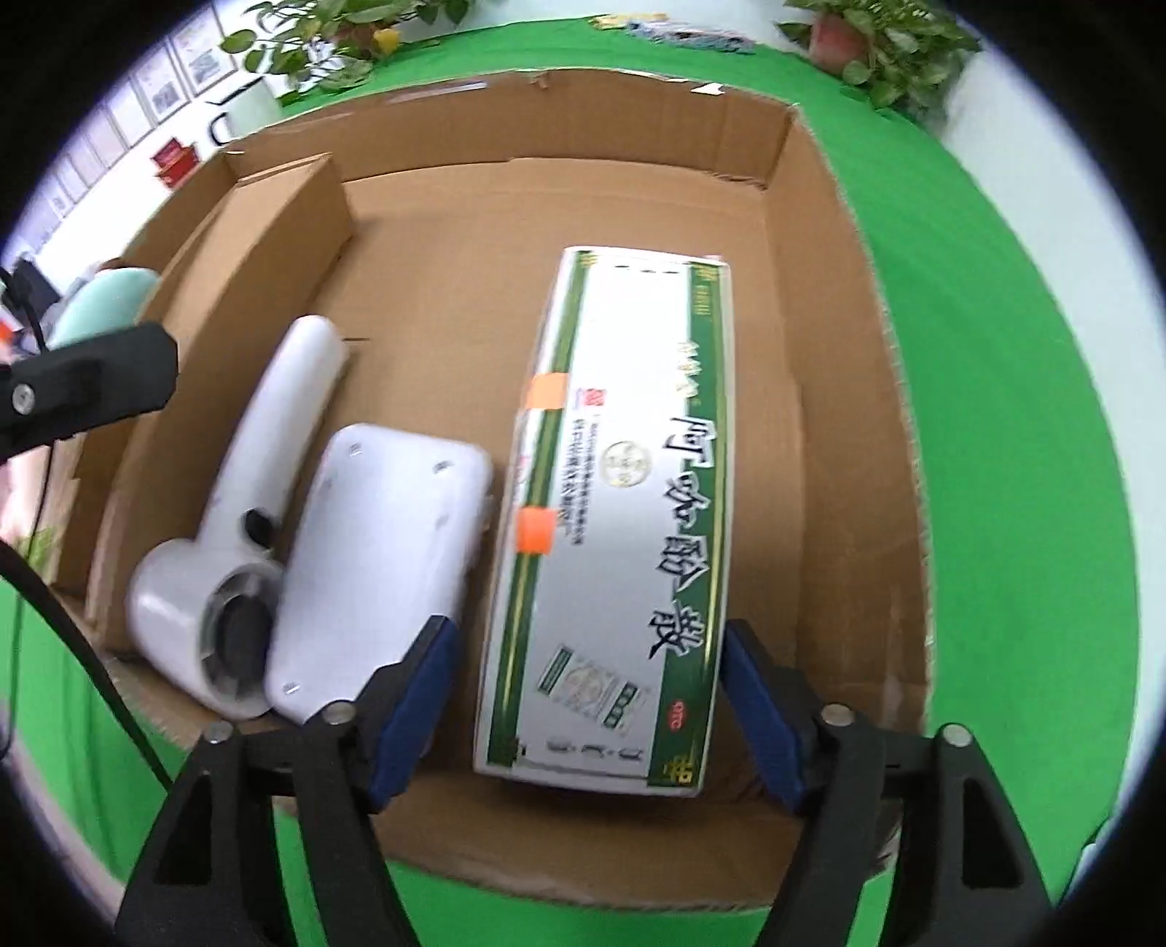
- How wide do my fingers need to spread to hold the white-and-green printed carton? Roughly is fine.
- 56 mm.
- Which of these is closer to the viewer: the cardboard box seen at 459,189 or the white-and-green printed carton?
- The white-and-green printed carton.
